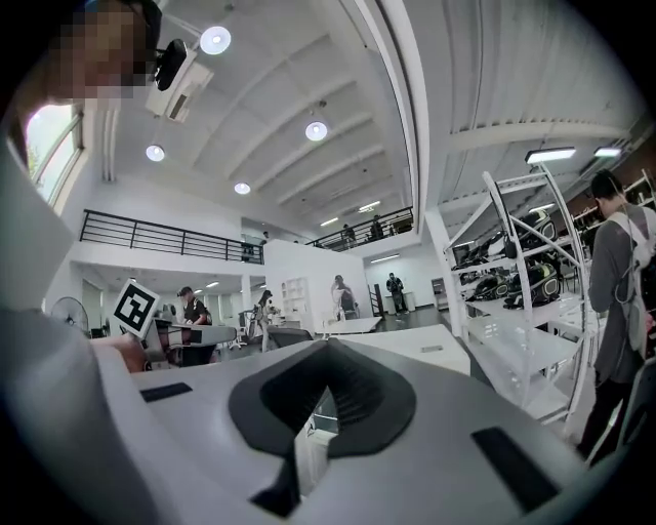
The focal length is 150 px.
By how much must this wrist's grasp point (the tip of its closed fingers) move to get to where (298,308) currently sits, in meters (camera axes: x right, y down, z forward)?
(-0.939, 1.271, 4.488)

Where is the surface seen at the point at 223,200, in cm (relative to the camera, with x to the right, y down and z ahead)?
(-383.0, -233.2, 475.0)

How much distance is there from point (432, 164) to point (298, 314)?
4625mm

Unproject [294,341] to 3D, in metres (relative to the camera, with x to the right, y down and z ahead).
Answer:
(-0.255, 0.562, 1.049)

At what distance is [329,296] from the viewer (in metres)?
4.245

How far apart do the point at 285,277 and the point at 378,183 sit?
17.340 feet

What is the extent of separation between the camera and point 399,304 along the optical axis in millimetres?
4843

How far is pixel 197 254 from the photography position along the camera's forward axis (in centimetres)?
386.6

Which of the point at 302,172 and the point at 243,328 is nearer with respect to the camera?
the point at 243,328

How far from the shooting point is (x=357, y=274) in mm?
4002

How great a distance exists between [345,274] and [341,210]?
4000 mm

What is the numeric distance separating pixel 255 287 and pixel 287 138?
543.4 cm

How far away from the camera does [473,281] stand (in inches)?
65.90

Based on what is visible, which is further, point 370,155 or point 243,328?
point 370,155

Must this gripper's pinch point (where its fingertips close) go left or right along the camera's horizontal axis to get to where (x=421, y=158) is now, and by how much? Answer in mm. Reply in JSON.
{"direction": "right", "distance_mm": 1131}

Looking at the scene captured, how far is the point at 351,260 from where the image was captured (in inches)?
162.43

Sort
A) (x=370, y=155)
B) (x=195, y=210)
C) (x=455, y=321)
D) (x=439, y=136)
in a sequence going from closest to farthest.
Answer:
(x=439, y=136), (x=455, y=321), (x=195, y=210), (x=370, y=155)

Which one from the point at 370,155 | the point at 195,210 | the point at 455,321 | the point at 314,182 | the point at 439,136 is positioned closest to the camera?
the point at 439,136

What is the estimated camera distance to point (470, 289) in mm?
1637

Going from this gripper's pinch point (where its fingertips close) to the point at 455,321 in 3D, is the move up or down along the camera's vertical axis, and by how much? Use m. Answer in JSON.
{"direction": "down", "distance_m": 0.911}

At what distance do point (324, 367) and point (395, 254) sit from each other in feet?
18.972

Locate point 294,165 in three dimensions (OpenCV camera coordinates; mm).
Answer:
(-1239, -3507, 4870)

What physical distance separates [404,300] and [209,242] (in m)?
6.717

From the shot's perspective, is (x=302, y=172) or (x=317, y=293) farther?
(x=302, y=172)

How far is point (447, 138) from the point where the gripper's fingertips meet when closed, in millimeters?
1930

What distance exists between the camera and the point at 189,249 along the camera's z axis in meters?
3.641

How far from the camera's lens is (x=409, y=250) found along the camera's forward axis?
515.1 centimetres
